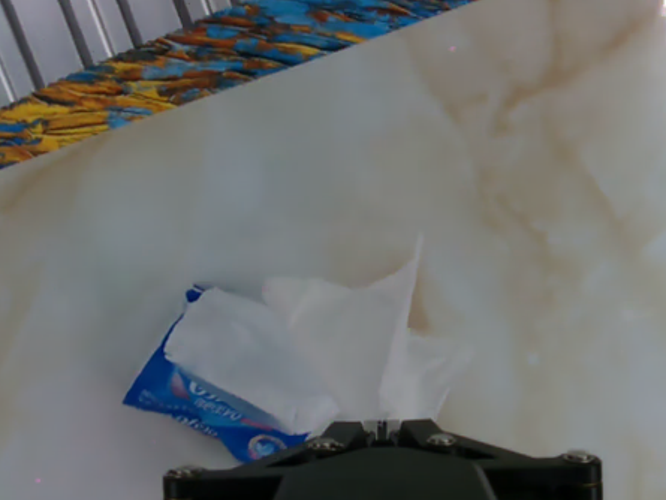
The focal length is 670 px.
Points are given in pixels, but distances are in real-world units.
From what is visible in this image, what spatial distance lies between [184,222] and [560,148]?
0.999 feet

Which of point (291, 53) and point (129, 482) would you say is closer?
point (291, 53)

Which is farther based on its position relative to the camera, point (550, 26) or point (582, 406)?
point (582, 406)

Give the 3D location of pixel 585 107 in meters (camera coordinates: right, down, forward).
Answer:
(0.203, -0.115, 0.533)

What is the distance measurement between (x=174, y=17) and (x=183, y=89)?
0.052 meters

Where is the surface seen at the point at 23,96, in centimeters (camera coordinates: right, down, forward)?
(-22.8, -11.3, 52.4)

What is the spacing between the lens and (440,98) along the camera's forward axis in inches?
20.85

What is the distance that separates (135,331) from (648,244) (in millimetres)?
424

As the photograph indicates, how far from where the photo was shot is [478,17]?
1.714 feet

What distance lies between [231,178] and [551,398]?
0.323m

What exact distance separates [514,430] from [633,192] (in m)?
0.224

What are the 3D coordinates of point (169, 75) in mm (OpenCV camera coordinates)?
(-122, -131, 524)

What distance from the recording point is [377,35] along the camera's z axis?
0.523 m

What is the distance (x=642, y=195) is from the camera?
543 mm

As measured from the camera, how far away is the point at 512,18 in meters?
0.523

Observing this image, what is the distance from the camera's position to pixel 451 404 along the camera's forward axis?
562mm

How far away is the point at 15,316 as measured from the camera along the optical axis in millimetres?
543

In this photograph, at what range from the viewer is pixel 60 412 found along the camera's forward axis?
21.82 inches

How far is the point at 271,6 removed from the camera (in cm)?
51.9

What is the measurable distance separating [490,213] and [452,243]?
0.039 metres
